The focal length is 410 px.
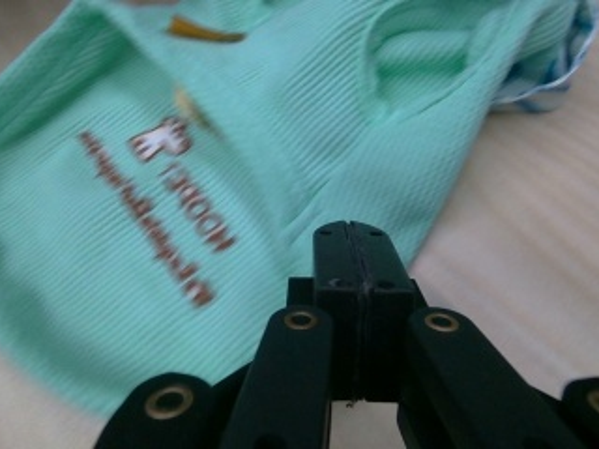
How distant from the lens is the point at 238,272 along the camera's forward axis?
142 mm

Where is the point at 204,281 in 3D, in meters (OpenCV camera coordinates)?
(-0.033, 0.020, 0.141)

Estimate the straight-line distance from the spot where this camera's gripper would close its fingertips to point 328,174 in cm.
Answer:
3.2

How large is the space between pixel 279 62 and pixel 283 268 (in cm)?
8.1

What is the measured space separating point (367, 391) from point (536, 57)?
0.460 ft

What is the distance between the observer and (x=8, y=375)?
0.131 metres

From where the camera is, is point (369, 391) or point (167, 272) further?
point (167, 272)

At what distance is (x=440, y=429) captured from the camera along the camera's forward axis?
0.059 meters

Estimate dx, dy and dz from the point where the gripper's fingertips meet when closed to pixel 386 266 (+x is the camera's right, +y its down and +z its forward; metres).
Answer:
(0.007, 0.002, -0.030)

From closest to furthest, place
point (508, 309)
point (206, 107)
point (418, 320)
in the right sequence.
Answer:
point (418, 320), point (508, 309), point (206, 107)

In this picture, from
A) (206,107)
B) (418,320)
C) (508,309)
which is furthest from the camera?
(206,107)

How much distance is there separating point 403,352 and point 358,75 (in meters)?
0.108

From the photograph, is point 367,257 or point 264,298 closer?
point 367,257

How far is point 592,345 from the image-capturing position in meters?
0.122

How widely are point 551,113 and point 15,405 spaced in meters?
0.219

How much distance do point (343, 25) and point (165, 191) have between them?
0.092m

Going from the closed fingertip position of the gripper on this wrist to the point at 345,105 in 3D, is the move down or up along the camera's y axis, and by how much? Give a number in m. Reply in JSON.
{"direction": "up", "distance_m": 0.048}

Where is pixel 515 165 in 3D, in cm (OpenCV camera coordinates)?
(8.3, -2.3, 15.4)

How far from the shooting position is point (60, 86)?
0.580 ft

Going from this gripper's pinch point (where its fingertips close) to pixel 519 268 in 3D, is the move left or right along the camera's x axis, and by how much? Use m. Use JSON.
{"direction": "right", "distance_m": 0.063}

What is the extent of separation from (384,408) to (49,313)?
115mm

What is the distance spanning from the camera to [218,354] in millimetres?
128

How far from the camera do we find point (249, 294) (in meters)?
0.136

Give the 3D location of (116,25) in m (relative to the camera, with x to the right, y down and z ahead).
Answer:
(-0.077, -0.084, 0.172)

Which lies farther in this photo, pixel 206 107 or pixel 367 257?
pixel 206 107

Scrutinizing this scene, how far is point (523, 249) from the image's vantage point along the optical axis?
0.138m

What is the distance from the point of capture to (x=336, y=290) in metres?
0.075
